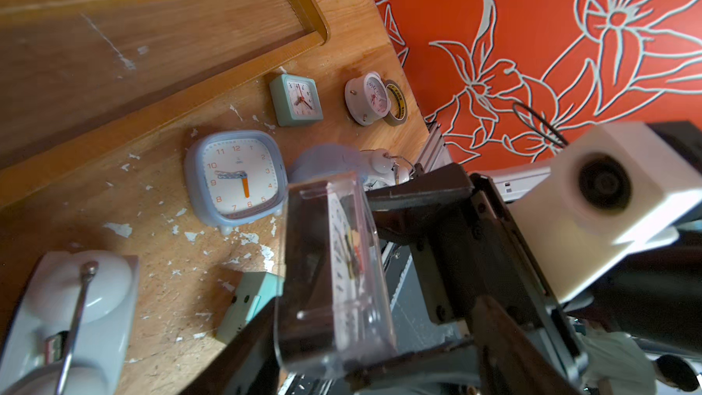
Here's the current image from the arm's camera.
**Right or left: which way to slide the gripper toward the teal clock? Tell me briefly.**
Left, judging by the image.

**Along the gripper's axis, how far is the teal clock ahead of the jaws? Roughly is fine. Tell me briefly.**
0.30 metres forward.

